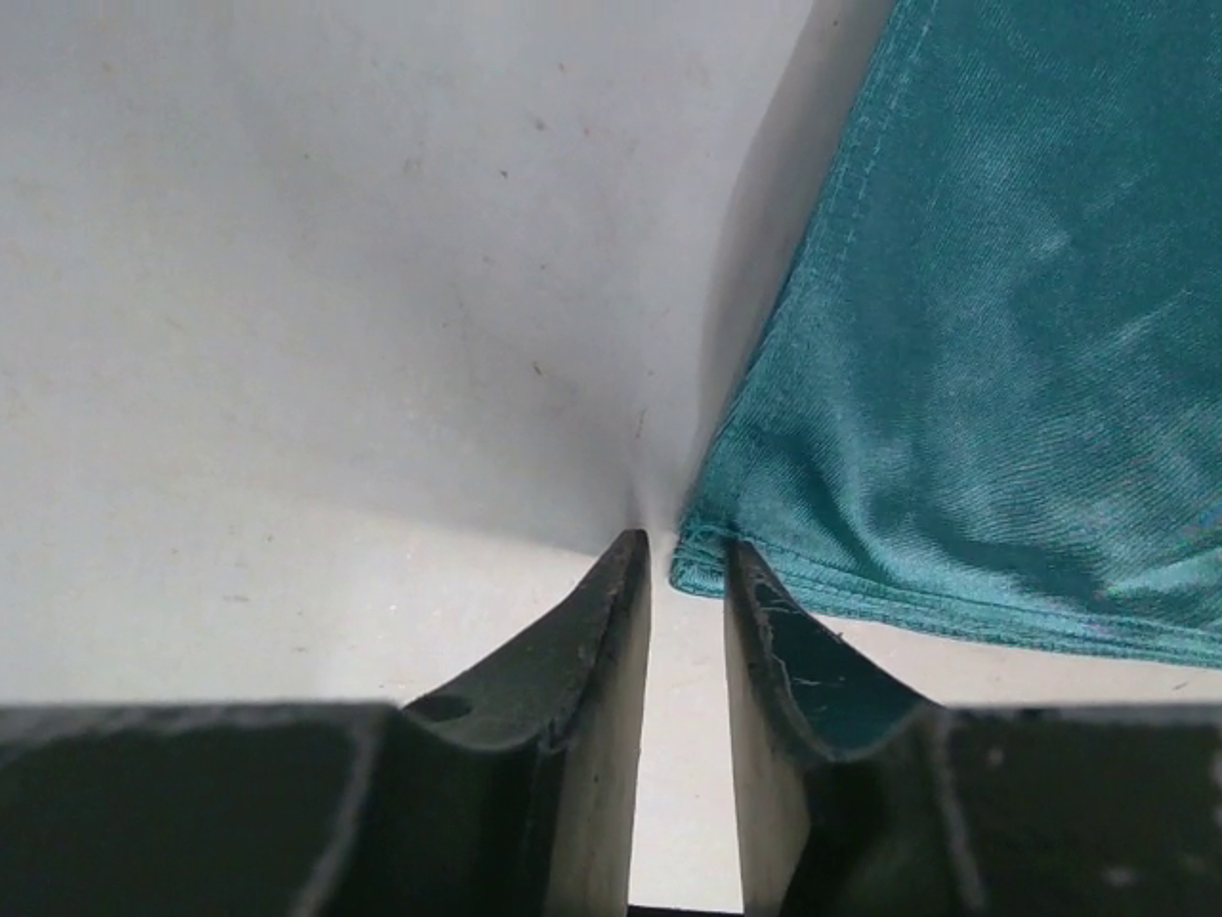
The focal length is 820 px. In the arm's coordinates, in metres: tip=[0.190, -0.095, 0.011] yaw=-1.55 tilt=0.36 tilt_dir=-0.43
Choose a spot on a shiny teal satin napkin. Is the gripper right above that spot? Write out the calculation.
Shiny teal satin napkin: pixel (1106, 434)
Spot straight below the gripper: (680, 549)
Error right in the picture ≈ 0.081 m
Error up in the picture ≈ 0.017 m
Picture right, in the arm's axes = (cos(yaw), sin(yaw)) = (cos(-1.55), sin(-1.55)) = (0.021, -1.000)
Picture up, in the arm's axes = (-sin(yaw), cos(yaw)) = (1.000, 0.021)
Move = error right × picture right + error up × picture up = 0.081 × (0.021, -1.000) + 0.017 × (1.000, 0.021) = (0.019, -0.081) m
New position = tip + move = (0.190, -0.095) + (0.019, -0.081) = (0.209, -0.176) m
Distance to move = √(0.019² + (-0.081)²) = 0.083 m
Lined up (within 0.02 m)? 0.083 ≥ 0.02, so no
